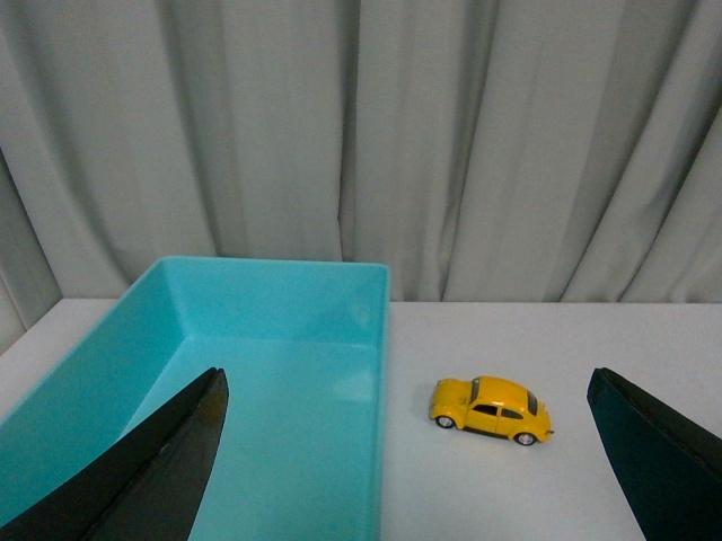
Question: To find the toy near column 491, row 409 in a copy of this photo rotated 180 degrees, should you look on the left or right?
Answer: Left.

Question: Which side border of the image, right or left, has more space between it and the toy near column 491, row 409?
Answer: Left.

